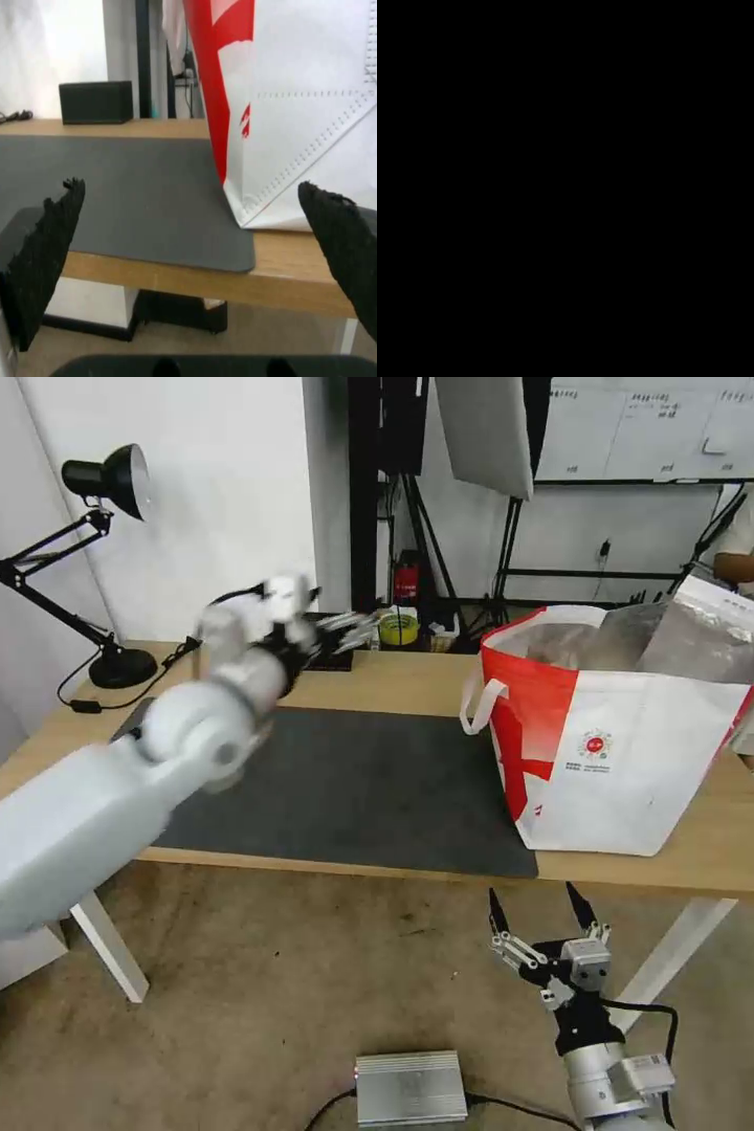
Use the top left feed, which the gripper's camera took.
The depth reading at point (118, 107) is 76.0 cm.
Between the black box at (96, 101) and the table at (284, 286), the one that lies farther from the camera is the black box.
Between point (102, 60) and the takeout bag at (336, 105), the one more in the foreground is the takeout bag at (336, 105).
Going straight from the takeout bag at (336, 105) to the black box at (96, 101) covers 69.3 cm.
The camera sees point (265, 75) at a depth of 22.4 cm.
